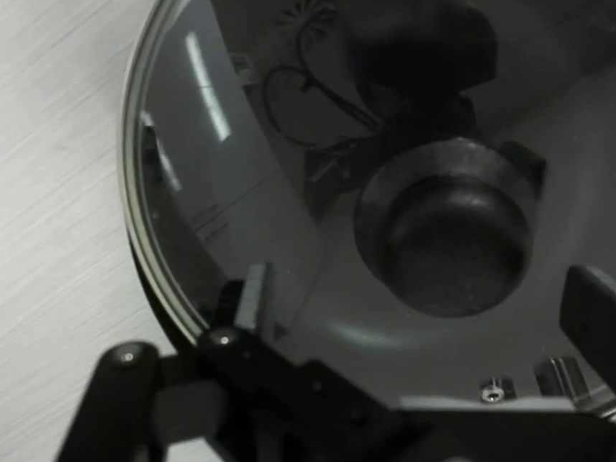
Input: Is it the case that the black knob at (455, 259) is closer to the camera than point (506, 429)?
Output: Nope
